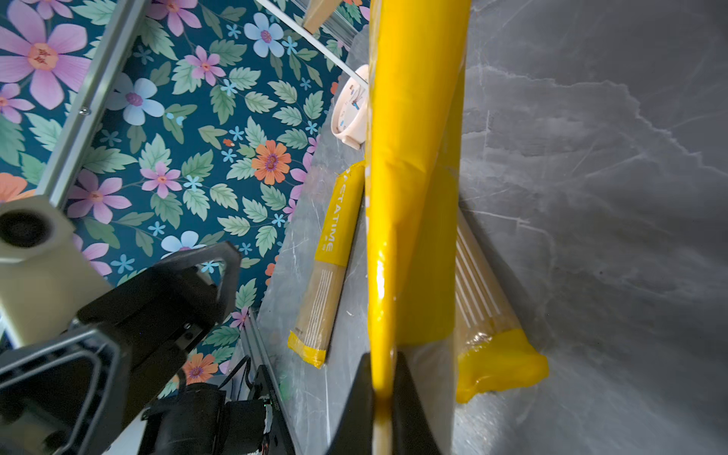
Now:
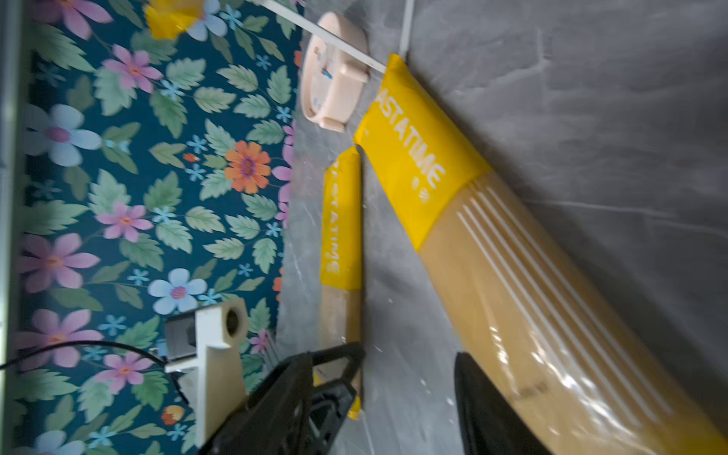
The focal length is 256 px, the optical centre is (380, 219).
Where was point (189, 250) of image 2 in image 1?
[204, 218]
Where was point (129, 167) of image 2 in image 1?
[178, 137]
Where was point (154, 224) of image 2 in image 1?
[183, 188]
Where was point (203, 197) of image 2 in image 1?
[228, 177]
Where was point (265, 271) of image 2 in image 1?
[262, 254]
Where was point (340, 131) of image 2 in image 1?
[356, 148]
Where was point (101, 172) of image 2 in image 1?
[156, 136]
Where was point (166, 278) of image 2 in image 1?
[179, 236]
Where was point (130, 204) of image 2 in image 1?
[169, 166]
